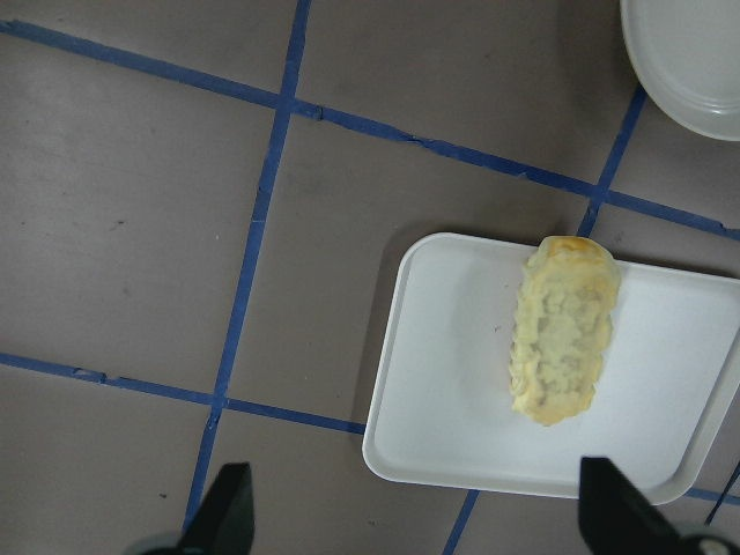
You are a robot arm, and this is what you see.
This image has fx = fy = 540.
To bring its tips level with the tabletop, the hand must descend 0.250 m.
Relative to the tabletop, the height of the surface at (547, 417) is 0.035 m.
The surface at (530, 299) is 0.042 m above the tabletop.
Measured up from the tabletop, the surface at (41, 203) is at 0.000 m.
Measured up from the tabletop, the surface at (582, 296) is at 0.051 m.
